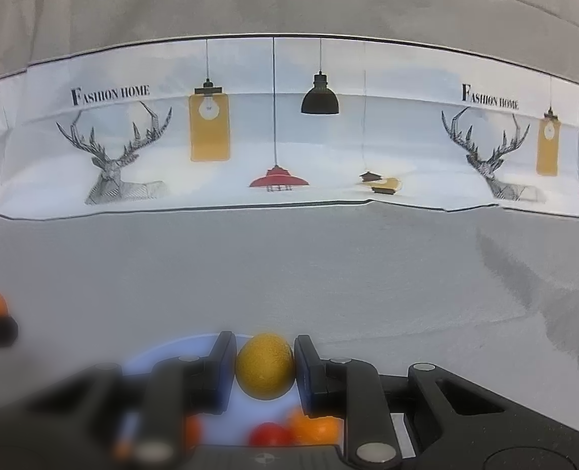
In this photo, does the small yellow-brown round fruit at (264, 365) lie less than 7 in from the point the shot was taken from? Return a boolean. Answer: True
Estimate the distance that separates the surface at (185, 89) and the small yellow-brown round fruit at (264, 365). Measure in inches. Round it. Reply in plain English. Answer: Taking depth into account, the surface at (185, 89) and the small yellow-brown round fruit at (264, 365) are 20 in apart.
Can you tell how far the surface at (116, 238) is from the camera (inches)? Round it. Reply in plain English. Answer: From where the picture was taken, the surface at (116, 238) is about 17 in away.
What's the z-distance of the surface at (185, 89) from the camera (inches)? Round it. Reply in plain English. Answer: The surface at (185, 89) is at a depth of 21 in.
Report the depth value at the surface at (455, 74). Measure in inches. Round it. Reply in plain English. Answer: The surface at (455, 74) appears at a camera distance of 21 in.
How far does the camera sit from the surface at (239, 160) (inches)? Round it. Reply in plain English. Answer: Measured from the camera, the surface at (239, 160) is 22 in away.
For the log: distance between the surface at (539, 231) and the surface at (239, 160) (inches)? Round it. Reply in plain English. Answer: In the real scene, the surface at (539, 231) and the surface at (239, 160) are separated by 18 in, point to point.
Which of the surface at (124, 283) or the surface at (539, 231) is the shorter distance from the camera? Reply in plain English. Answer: Of the surface at (124, 283) and the surface at (539, 231), the camera is closer to the surface at (124, 283).
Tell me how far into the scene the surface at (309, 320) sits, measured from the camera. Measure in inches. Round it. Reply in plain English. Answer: Looking through the camera, the surface at (309, 320) is about 14 in away.
